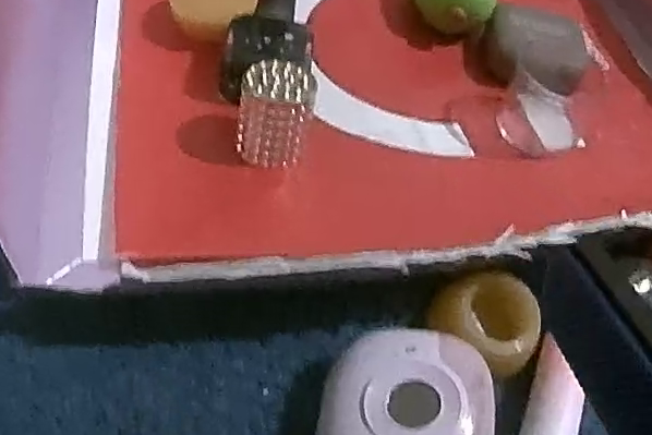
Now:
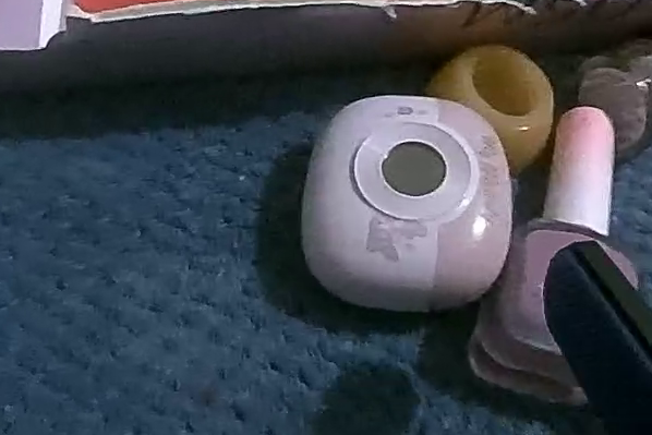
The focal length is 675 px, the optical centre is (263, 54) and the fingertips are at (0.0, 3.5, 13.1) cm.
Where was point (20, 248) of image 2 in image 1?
out of view
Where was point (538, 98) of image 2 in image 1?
[526, 321]
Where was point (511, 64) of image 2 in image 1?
[506, 289]
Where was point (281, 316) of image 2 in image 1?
out of view
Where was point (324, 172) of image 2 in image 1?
[337, 406]
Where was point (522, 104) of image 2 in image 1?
[512, 327]
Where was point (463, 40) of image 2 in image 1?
[466, 272]
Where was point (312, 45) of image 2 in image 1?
[333, 282]
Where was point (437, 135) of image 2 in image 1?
[435, 374]
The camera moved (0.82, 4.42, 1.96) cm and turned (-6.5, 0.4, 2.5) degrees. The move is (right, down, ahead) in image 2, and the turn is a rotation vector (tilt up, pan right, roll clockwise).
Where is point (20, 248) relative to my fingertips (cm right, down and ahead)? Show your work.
Same point in image 1: out of view, so can't triangulate
Depth ≈ 14.1 cm
Right of the camera ≈ -5.5 cm
Down from the camera ≈ 4.4 cm
Offset = (right, down, depth) - fingertips = (-5.5, 4.4, 14.1) - (0.0, 3.5, 13.1) = (-5.5, 0.9, 1.0) cm
Would closing now pinch that exact spot? no
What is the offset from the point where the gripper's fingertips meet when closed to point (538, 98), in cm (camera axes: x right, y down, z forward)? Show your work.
Same point in image 1: (526, 321)
Lens distortion: too large to triangulate
Depth ≈ 16.7 cm
Right of the camera ≈ 7.2 cm
Down from the camera ≈ 1.2 cm
Offset = (right, down, depth) - fingertips = (7.2, 1.2, 16.7) - (0.0, 3.5, 13.1) = (7.2, -2.3, 3.6) cm
Would closing now pinch that exact spot? no
